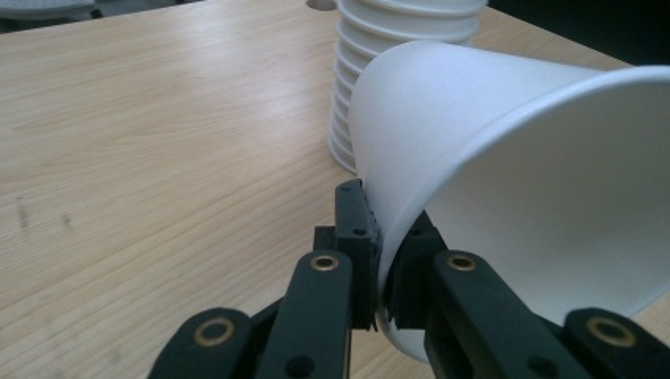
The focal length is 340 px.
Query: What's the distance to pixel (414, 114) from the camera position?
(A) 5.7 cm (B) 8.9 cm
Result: (B) 8.9 cm
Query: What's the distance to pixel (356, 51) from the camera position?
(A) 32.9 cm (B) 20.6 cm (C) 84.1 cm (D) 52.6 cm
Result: (B) 20.6 cm
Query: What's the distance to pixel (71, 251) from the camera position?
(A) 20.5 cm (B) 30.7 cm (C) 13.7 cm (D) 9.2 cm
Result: (A) 20.5 cm
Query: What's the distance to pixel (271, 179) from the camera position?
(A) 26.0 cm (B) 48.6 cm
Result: (A) 26.0 cm
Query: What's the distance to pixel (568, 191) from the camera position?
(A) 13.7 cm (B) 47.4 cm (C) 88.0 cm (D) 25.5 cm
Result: (A) 13.7 cm
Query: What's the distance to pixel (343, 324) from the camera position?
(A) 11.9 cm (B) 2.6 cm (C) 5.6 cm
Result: (C) 5.6 cm
